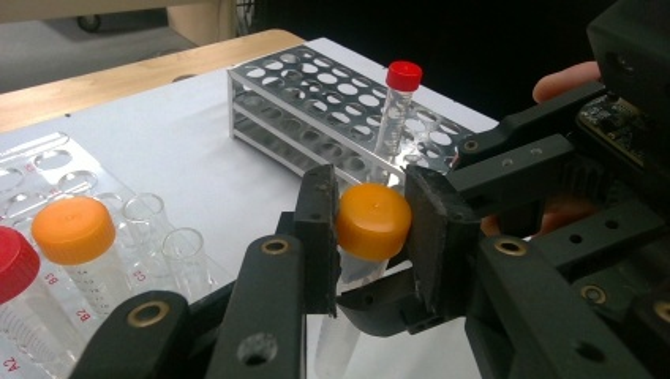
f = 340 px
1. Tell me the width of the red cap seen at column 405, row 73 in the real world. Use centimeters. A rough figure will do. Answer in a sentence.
For the red cap seen at column 405, row 73, the width is 2 centimeters.
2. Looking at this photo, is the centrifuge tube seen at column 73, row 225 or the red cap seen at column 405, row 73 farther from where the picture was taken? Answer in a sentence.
Of the centrifuge tube seen at column 73, row 225 and the red cap seen at column 405, row 73, the more distant from the viewpoint is the red cap.
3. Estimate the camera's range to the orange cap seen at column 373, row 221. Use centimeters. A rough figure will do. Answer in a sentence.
Looking through the camera, the orange cap seen at column 373, row 221 is about 9 centimeters away.
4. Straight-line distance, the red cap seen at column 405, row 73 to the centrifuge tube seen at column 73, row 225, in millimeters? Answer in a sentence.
The straight-line distance between the red cap seen at column 405, row 73 and the centrifuge tube seen at column 73, row 225 is 179 millimeters.
